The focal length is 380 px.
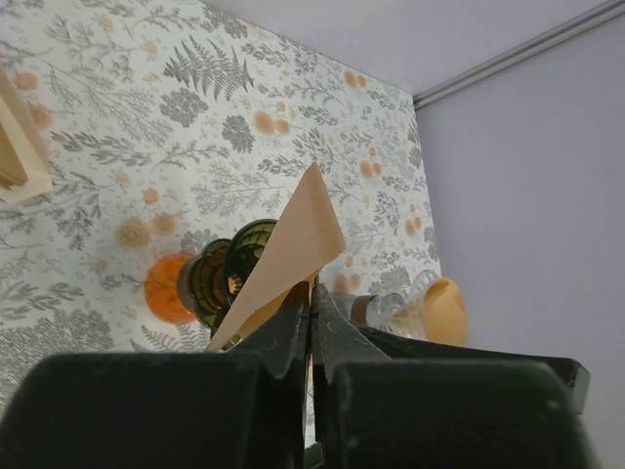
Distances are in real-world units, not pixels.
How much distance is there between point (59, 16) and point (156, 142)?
172mm

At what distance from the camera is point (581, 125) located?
2.514ft

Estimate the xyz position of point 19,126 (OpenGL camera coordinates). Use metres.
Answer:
(-0.310, 0.117, -0.396)

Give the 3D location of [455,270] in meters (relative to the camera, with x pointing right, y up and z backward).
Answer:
(0.354, -0.080, -0.951)

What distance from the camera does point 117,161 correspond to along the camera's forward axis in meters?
0.46

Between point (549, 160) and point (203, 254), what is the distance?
0.78m

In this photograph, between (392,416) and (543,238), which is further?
(543,238)

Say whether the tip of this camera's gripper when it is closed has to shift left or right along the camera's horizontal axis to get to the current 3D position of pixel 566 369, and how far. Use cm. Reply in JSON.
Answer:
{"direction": "right", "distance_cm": 11.2}

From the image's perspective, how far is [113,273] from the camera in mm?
439

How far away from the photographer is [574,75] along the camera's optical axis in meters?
0.77

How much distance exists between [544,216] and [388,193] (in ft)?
1.11

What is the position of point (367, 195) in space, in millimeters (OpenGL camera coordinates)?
(112, 88, -796)

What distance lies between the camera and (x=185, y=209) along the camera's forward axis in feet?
1.68

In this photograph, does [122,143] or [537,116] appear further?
[537,116]

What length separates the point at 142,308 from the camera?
453 millimetres

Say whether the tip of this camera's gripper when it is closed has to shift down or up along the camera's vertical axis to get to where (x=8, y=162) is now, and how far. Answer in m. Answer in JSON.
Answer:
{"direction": "up", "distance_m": 0.092}

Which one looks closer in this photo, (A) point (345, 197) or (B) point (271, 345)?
(B) point (271, 345)

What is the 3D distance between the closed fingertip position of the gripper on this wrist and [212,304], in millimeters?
221

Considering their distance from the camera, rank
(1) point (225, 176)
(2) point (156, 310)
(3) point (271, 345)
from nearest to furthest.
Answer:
(3) point (271, 345), (2) point (156, 310), (1) point (225, 176)

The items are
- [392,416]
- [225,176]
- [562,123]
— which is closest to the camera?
[392,416]

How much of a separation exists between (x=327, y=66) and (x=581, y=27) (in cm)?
50.9

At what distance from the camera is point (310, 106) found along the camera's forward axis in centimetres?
71.9

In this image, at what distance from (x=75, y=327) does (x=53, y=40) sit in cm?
32.9

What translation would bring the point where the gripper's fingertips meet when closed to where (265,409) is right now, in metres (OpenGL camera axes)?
(-0.004, -0.001, 0.104)

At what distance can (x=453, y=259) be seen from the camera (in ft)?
3.13

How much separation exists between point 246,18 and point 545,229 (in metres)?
0.73

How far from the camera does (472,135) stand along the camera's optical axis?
3.037 feet
